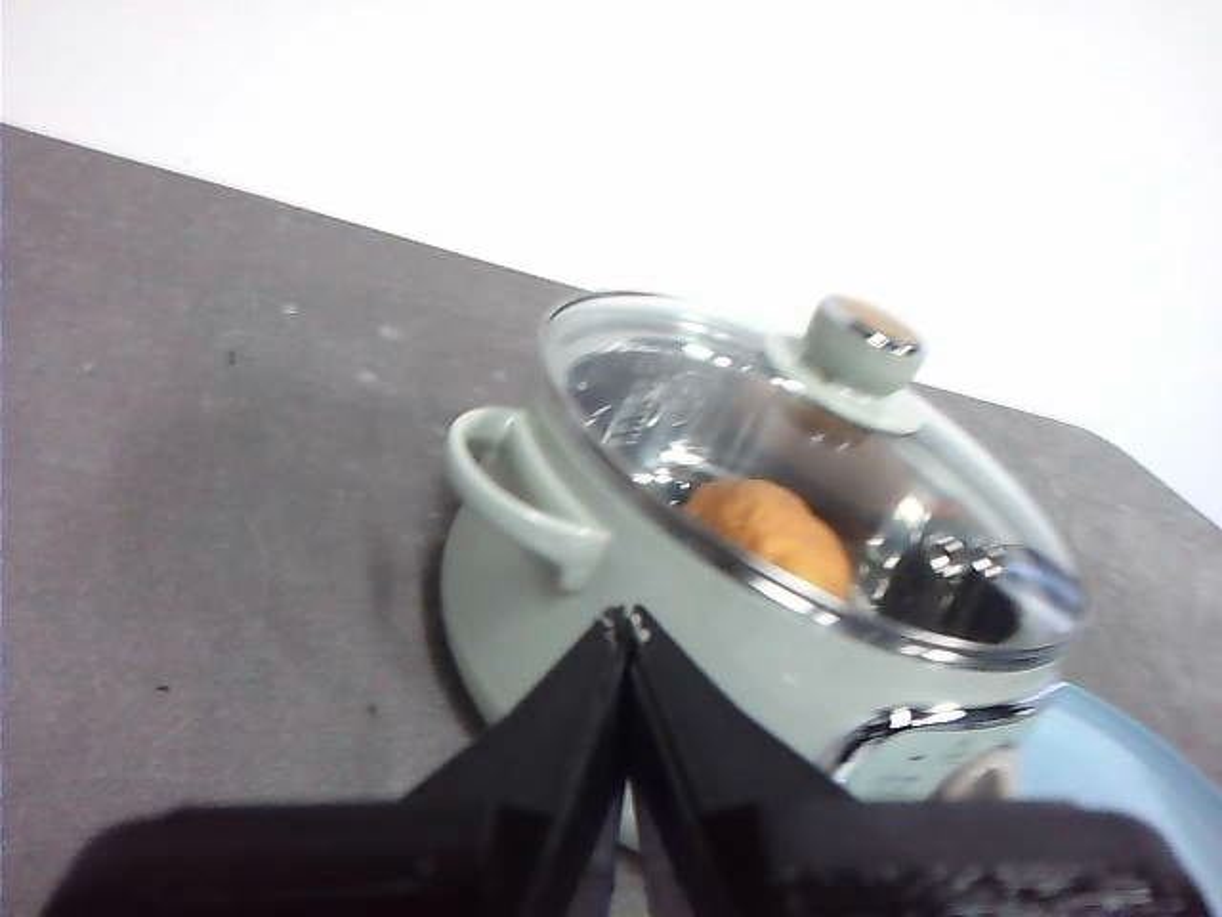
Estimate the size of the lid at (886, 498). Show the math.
Physical size ≈ 23.5 cm
Endpoints: (600, 295), (1073, 631)
Apparent size = √((1073 − 600)² + (631 − 295)²) = 580 px
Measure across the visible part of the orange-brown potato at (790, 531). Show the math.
Physical size ≈ 7.4 cm
Endpoints: (700, 485), (850, 562)
Apparent size = √((850 − 700)² + (562 − 485)²) = 169 px
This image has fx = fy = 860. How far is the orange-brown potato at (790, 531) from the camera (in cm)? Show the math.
Depth = focal length × physical size / apparent size = 860 × 7.4 / 169 = 37.7 cm
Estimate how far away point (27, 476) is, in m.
0.362
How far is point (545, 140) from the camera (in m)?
0.764
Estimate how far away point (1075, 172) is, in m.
0.916
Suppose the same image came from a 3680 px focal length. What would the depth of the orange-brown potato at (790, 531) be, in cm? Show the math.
Depth = focal length × physical size / apparent size = 3680 × 7.4 / 169 = 161.1 cm
